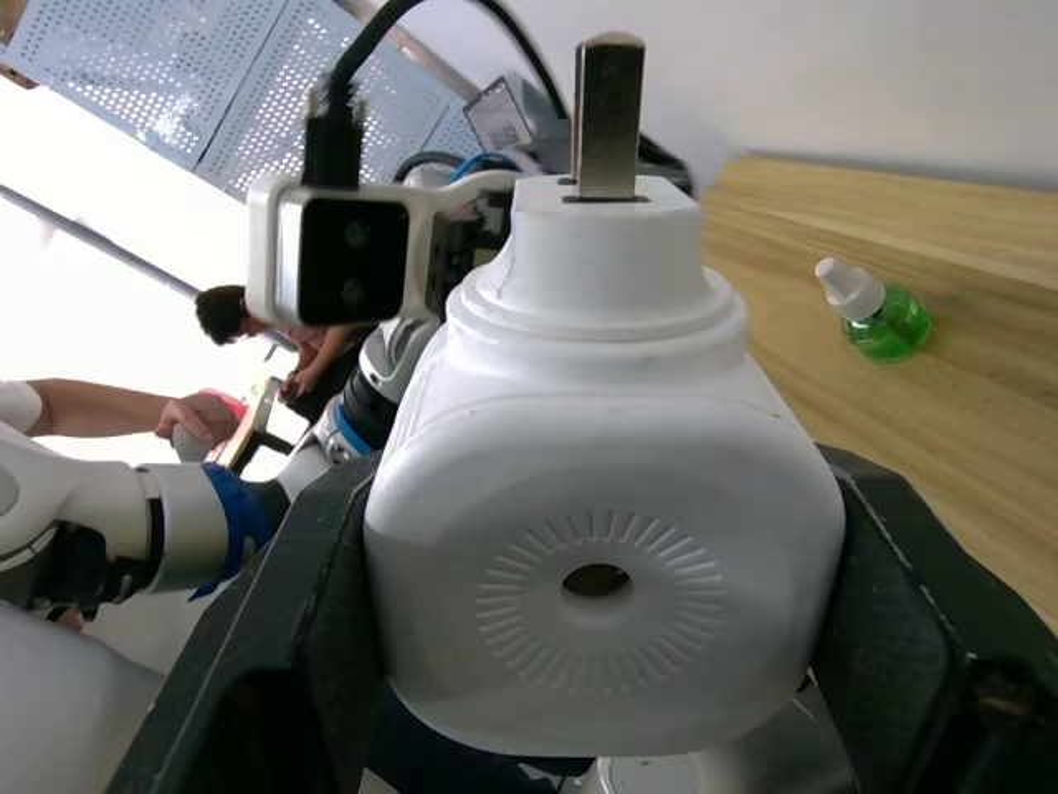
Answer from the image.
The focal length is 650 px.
Q1. Which has the narrower real-world width, the white cap located at 853,290 or the small green bottle?
A1. white cap

Q2. If the camera stays put, does the white cap located at 853,290 need to go right or left to end up horizontally centred?
A2. left

